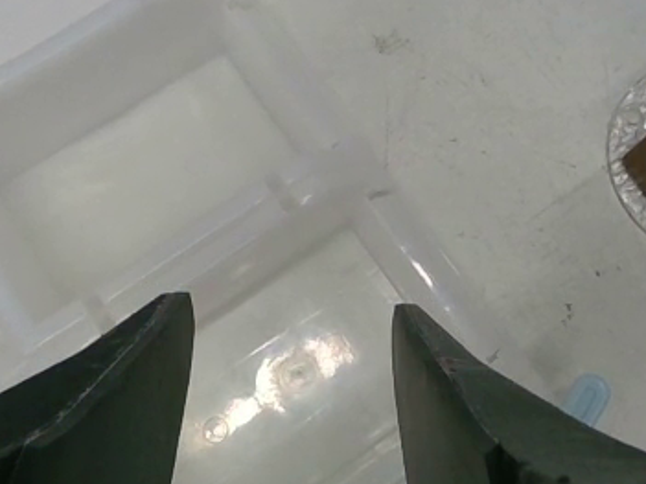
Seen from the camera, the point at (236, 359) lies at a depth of 36.5cm.
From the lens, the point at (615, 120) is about 39.1cm away.
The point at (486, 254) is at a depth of 37.8cm.
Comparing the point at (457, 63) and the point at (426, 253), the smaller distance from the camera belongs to the point at (426, 253).
